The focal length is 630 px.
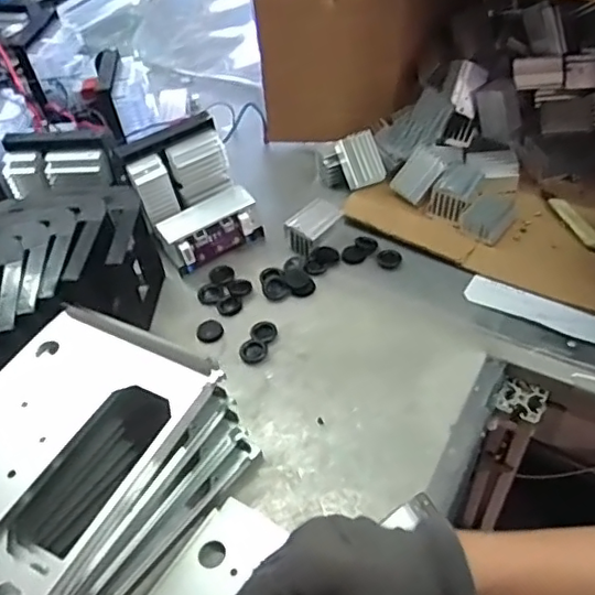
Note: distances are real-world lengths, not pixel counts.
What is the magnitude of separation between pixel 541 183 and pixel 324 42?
0.302 meters

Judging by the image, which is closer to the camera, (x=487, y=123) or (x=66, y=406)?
(x=66, y=406)

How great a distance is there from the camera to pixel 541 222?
2.250 feet

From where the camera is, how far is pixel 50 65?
2.896 ft

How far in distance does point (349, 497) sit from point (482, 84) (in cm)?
48.4

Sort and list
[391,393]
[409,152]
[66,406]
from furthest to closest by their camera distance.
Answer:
1. [409,152]
2. [391,393]
3. [66,406]

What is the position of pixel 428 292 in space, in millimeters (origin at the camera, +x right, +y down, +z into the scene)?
(134, -5, 643)

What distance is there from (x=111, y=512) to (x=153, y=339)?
0.452 ft

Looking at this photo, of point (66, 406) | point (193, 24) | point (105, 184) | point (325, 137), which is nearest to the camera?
point (66, 406)

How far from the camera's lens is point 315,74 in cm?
75.7

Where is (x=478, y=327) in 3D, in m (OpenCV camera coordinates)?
(0.178, 0.030, 0.611)

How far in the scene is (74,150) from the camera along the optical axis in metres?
0.655

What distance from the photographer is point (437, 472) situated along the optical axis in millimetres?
506

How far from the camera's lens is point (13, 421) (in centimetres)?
45.6

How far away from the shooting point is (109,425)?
1.630 ft

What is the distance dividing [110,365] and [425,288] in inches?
12.72

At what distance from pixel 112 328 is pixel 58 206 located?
0.514ft

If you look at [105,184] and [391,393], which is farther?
[105,184]

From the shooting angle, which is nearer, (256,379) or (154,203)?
(256,379)

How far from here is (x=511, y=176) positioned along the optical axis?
2.329ft

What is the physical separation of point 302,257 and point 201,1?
2.487 ft

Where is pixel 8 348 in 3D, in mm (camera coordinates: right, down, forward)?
(-222, 39, 498)

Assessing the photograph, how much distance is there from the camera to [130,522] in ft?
1.461
